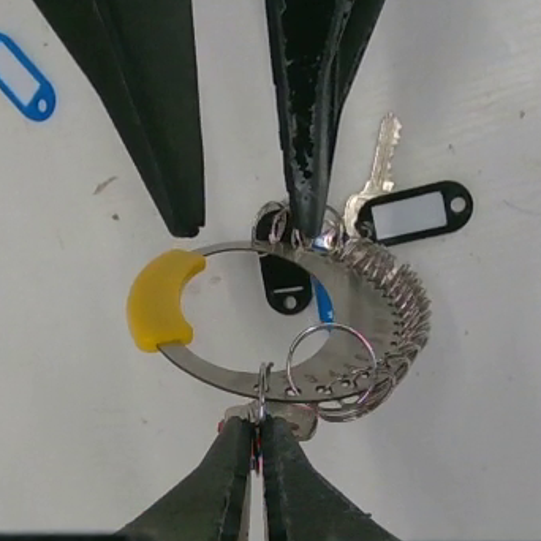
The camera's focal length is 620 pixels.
fingers to the blue tag at (x=5, y=65) forward along the tool axis (cm): 22
sideways offset of the blue tag at (x=5, y=65) from fingertips (cm; positive means right): -13
